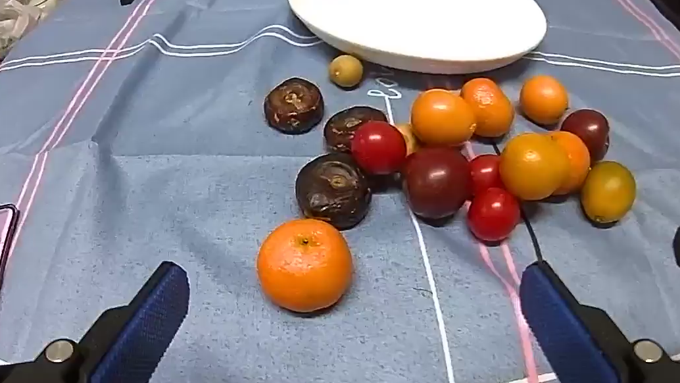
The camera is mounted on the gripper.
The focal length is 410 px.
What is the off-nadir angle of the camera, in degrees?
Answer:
38
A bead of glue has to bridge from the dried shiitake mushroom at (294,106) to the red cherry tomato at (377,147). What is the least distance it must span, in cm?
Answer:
5.3
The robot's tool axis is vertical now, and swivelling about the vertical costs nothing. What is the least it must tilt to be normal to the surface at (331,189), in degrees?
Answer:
8
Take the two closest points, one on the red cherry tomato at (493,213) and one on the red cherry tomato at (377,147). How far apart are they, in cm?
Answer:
4.4
